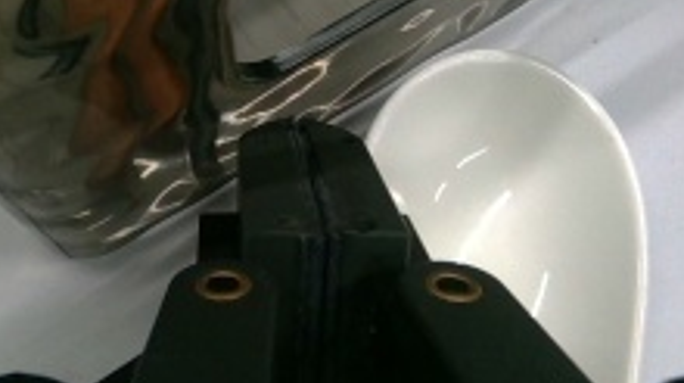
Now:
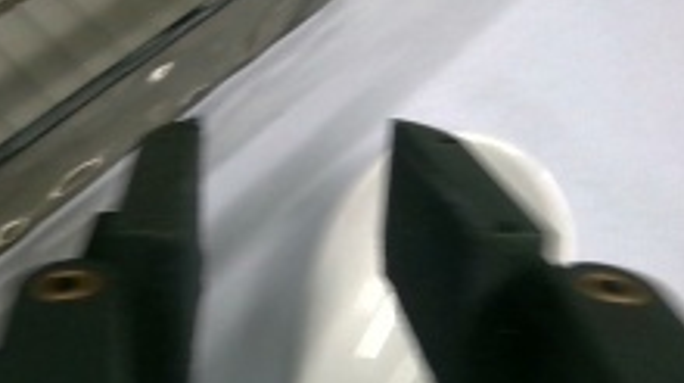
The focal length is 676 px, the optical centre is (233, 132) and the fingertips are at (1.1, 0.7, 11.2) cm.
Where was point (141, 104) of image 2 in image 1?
[463, 1]
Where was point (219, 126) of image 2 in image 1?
[526, 41]
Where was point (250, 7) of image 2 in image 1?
out of view
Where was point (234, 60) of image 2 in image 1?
out of view
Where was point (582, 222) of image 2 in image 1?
out of view
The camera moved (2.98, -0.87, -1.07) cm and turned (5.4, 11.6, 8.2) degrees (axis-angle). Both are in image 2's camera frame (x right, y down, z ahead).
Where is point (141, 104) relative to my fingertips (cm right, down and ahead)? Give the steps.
In image 1: (463, 1)
Lens distortion: small
With the camera's turn undone = (463, 1) rotated by (-5.4, -11.6, -8.2) degrees = (301, 50)
Disparity in x = 301 − 141 = 160 px
Pixels from centre = 301 − 233 = 68 px
Depth = (focal length × move right − pixels from centre × move ahead) / disparity = (676 × 2.98 − 68 × (-1.07)) / 160 = (2014.48 − (-72.76)) / 160 = 2087.24 / 160 = 13.0 cm
Right of the camera = (x − centre x) × depth / focal length = (141 − 233) × 13.0 / 676 = -1.8 cm
Down from the camera = (y − centre y) × depth / focal length = (104 − 132) × 13.0 / 676 = -0.5 cm
From the fingertips = (right, down, depth) − fingertips = (-1.8, -0.5, 13.0) − (1.1, 0.7, 11.2) = (-2.9, -1.2, 1.8) cm
Between the fingers? no
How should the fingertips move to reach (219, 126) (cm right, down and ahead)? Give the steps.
In image 1: (526, 41)
Lens distortion: small
With the camera's turn undone = (526, 41) rotated by (-5.4, -11.6, -8.2) degrees = (363, 80)
Disparity in x = 363 − 219 = 144 px
Pixels from centre = 363 − 233 = 130 px
Depth = (focal length × move right − pixels from centre × move ahead) / disparity = (676 × 2.98 − 130 × (-1.07)) / 144 = (2014.48 − (-139.1)) / 144 = 2153.58 / 144 = 15.0 cm
Right of the camera = (x − centre x) × depth / focal length = (219 − 233) × 15.0 / 676 = -0.3 cm
Down from the camera = (y − centre y) × depth / focal length = (126 − 132) × 15.0 / 676 = -0.1 cm
From the fingertips = (right, down, depth) − fingertips = (-0.3, -0.1, 15.0) − (1.1, 0.7, 11.2) = (-1.4, -0.8, 3.8) cm
Between the fingers? no
